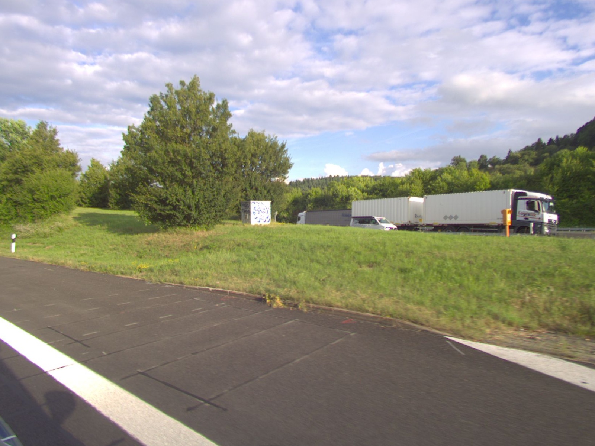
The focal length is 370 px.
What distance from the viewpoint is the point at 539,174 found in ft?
216

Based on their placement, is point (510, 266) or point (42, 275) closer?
point (510, 266)

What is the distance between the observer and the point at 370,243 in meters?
12.7

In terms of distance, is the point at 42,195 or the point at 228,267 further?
the point at 42,195

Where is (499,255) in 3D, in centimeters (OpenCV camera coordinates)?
(499, 78, 957)

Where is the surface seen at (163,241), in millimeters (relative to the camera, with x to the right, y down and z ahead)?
(-6497, 886, 17482)

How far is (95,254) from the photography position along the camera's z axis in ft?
57.1

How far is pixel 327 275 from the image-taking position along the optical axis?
8.53m

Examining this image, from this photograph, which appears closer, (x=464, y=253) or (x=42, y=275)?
(x=464, y=253)

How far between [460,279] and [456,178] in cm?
7686

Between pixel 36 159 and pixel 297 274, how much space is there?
105 feet

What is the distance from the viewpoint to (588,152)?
64.9 meters

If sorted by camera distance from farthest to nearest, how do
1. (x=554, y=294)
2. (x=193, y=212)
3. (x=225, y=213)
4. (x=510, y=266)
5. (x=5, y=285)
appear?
(x=225, y=213) > (x=193, y=212) > (x=5, y=285) > (x=510, y=266) > (x=554, y=294)

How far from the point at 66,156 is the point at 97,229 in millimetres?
14895

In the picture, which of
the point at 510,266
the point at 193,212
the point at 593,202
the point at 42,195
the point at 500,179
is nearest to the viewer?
the point at 510,266

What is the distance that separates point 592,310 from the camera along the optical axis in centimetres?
612

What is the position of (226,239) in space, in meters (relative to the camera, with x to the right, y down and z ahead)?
(-3.16, 0.72, 16.25)

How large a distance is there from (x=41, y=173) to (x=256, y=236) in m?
24.7

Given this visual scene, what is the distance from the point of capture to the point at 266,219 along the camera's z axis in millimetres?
22998

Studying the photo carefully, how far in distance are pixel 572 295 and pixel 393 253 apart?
463 cm

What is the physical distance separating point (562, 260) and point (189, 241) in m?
14.0

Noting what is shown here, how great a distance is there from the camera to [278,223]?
2131 cm

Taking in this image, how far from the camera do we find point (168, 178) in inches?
661
